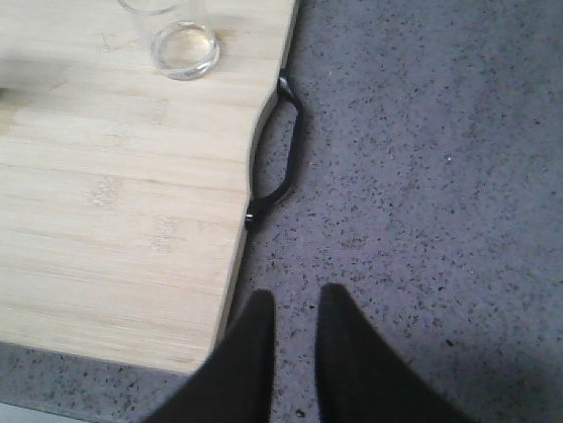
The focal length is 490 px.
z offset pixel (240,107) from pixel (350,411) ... 24.0 centimeters
